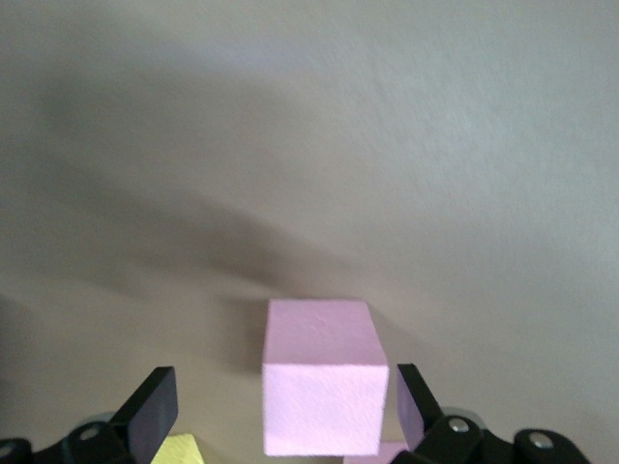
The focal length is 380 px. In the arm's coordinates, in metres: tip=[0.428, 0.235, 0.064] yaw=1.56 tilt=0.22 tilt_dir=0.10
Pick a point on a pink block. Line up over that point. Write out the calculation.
Pink block: at (325, 369)
Spot straight below the gripper: (288, 321)
Gap right in the image ≈ 0.018 m
Gap up in the image ≈ -0.010 m
Image right, in the arm's axes = (cos(yaw), sin(yaw)) = (cos(1.56), sin(1.56)) = (0.011, 1.000)
Image up, in the arm's axes = (-sin(yaw), cos(yaw)) = (-1.000, 0.011)
Move = gap right × image right + gap up × image up = 0.018 × (0.011, 1.000) + (-0.010) × (-1.000, 0.011) = (0.010, 0.018) m
New position = tip + move = (0.428, 0.235) + (0.010, 0.018) = (0.438, 0.253) m
Length of the move = √(0.010² + 0.018²) = 0.021 m
Lined up before the move (within 0.02 m)? 0.021 ≥ 0.02, so no
